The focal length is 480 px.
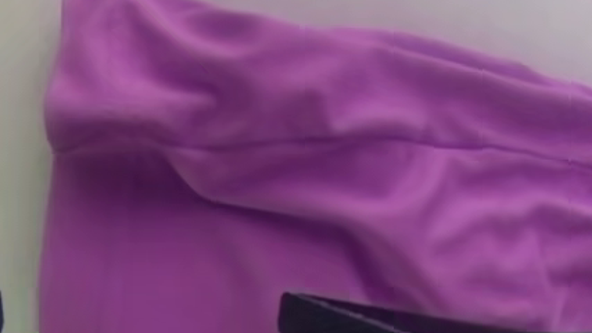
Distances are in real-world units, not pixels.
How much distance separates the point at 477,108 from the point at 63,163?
0.523ft

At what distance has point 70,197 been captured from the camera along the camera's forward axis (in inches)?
5.17

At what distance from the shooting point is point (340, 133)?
0.15 m

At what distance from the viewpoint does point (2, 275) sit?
129mm

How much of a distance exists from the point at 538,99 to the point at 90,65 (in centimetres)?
18.6

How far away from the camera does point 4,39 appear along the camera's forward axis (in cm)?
13.1

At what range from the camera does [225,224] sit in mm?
144

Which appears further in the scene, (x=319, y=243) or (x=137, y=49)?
(x=319, y=243)

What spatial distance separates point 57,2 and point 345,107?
0.330 feet

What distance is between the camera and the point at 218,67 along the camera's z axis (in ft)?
0.45

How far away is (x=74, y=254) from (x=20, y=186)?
0.03 metres

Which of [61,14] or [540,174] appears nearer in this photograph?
[61,14]

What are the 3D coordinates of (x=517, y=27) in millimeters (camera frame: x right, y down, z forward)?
(117, -68, 217)

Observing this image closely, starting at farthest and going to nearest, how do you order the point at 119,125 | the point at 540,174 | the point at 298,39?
the point at 540,174, the point at 298,39, the point at 119,125

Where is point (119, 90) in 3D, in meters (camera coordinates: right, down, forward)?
(-0.047, -0.021, 0.124)

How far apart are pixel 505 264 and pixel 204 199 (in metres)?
0.12

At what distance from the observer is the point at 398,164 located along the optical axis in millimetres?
164

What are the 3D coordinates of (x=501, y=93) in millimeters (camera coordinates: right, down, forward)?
(90, -30, 192)

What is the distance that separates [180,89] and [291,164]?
0.04 meters

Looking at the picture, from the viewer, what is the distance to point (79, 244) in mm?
129

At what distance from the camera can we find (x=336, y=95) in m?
0.15

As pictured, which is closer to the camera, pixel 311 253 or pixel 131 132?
pixel 131 132

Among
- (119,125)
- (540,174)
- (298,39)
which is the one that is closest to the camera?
(119,125)
